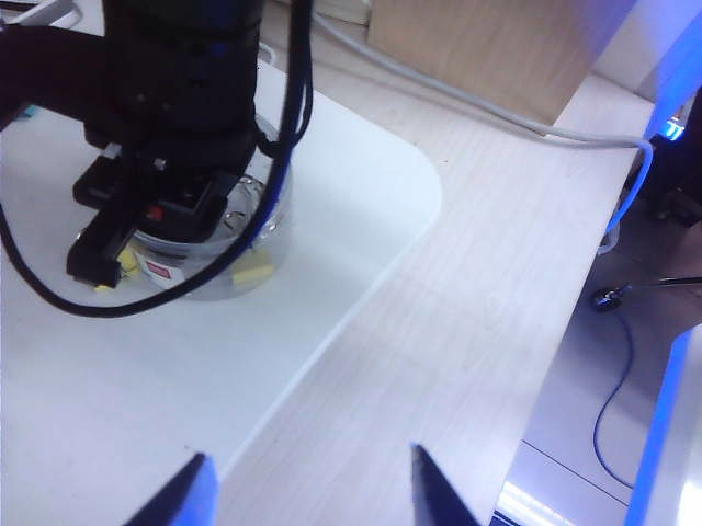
1. From where this photo was taken, how far away is pixel (640, 410) (inches)? Format: JSON
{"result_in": 46.4}
2. How much more distant from the viewpoint is pixel (403, 101) than pixel (440, 452) (inches)? Format: JSON
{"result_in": 5.6}
3. am i right that pixel (60, 91) is further from camera than pixel (374, 202)
Format: JSON
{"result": false}
